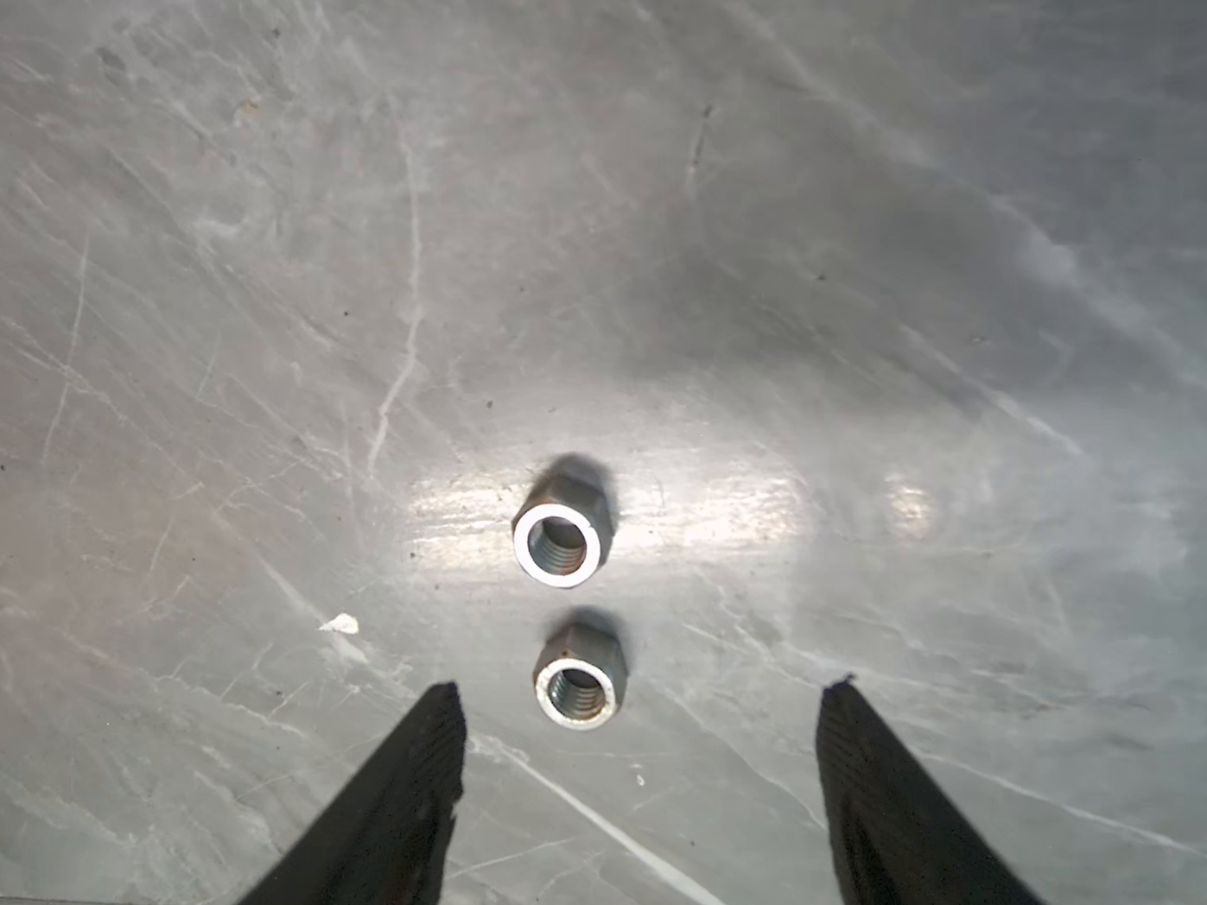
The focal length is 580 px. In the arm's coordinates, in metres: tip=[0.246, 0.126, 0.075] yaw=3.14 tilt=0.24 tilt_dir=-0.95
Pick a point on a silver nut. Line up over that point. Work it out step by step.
Silver nut: pixel (581, 676)
Where the gripper would land: (680, 516)
Gap right in the image: about -0.029 m
Gap up in the image: about -0.050 m
Image right, in the arm's axes = (cos(yaw), sin(yaw)) = (cos(3.14), sin(3.14)) = (-1.000, 0.002)
Image up, in the arm's axes = (-sin(yaw), cos(yaw)) = (-0.002, -1.000)
Move = gap right * image right + gap up * image up = -0.029 * (-1.000, 0.002) + (-0.050) * (-0.002, -1.000) = (0.029, 0.050) m
Target = tip + move = (0.246, 0.126) + (0.029, 0.050) = (0.275, 0.176) m
Length of the move = sqrt(0.029^2 + 0.050^2) = 0.058 m
Already lined up (within 0.02 m)? 0.058 >= 0.02, so no
